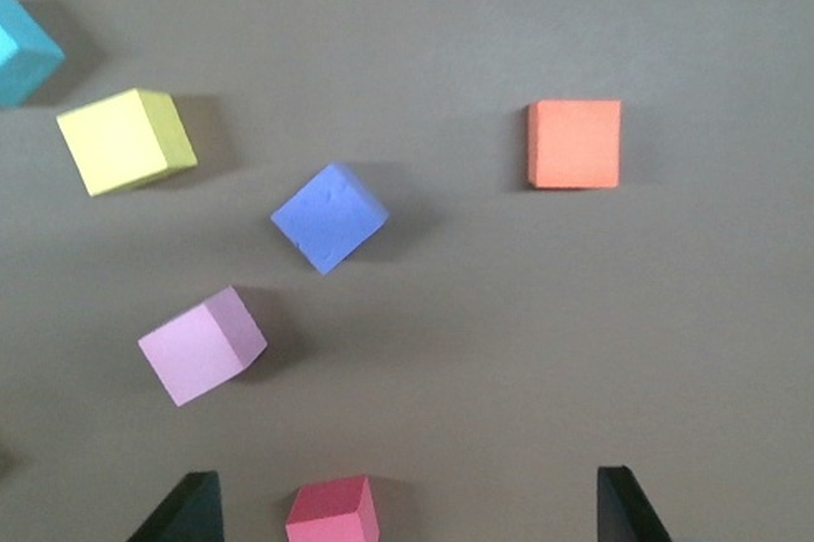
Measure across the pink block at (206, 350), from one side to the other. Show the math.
Real size ≈ 6.0 cm
Edges: (184, 312), (224, 380)
Size in the image = sqrt((224 - 184)^2 + (380 - 312)^2) = 79 px
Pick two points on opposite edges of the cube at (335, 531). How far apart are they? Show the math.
Real size ≈ 7.3 cm
Edges: (290, 540), (377, 524)
Size in the image = sqrt((377 - 290)^2 + (540 - 524)^2) = 88 px
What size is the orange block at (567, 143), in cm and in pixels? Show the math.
Real size ≈ 6.5 cm
Edges: (529, 143), (619, 143)
Size in the image = 619 - 529 = 90 px
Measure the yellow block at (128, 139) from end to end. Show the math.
Real size ≈ 8.0 cm
Edges: (74, 159), (180, 121)
Size in the image = sqrt((180 - 74)^2 + (159 - 121)^2) = 113 px
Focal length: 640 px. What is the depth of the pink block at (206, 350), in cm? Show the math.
Depth = focal length * real size / size in the image = 640 * 6.0 / 79 = 48.6 cm
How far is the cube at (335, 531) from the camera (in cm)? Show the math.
Depth = focal length * real size / size in the image = 640 * 7.3 / 88 = 53.1 cm
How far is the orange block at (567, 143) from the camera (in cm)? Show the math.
Depth = focal length * real size / size in the image = 640 * 6.5 / 90 = 46.2 cm
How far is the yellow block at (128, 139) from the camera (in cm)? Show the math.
Depth = focal length * real size / size in the image = 640 * 8.0 / 113 = 45.3 cm
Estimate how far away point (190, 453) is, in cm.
56.1
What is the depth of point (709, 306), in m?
0.538
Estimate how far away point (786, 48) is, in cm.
50.4
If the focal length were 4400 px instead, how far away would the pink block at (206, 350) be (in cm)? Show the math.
Depth = focal length * real size / size in the image = 4400 * 6.0 / 79 = 334.2 cm
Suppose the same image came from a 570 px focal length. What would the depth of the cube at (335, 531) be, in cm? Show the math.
Depth = focal length * real size / size in the image = 570 * 7.3 / 88 = 47.3 cm
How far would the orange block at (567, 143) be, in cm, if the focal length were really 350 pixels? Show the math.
Depth = focal length * real size / size in the image = 350 * 6.5 / 90 = 25.3 cm
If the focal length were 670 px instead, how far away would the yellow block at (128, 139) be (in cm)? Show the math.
Depth = focal length * real size / size in the image = 670 * 8.0 / 113 = 47.4 cm
